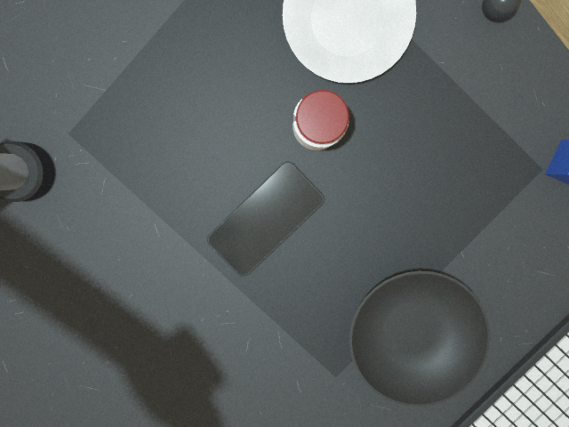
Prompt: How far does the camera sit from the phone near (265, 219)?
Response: About 55.6 cm.

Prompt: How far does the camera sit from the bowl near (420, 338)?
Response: About 57.5 cm.

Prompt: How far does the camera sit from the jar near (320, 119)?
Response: About 45.6 cm.

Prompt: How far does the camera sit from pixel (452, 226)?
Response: About 56.3 cm.

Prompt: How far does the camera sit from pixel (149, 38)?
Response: About 54.3 cm.

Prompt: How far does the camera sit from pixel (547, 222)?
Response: About 56.2 cm.

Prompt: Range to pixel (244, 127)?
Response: Looks like 55.3 cm.

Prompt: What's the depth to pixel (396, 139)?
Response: Roughly 55.3 cm from the viewpoint.

